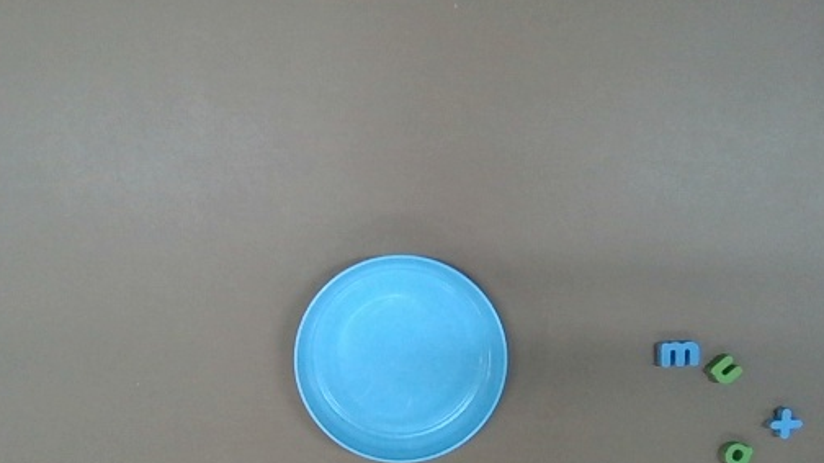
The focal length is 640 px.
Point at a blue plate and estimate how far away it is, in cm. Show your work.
Position in the image: (401, 354)
Edge pixels: (295, 359), (506, 359)
Span in the image = 506 - 295 = 211 px
True span ~ 19.9 cm
Distance from the camera = focal length * true span / span in the image = 640 * 19.9 / 211 = 60.4 cm
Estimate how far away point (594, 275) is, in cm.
60.8
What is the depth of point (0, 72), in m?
0.601
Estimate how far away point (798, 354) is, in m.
0.611
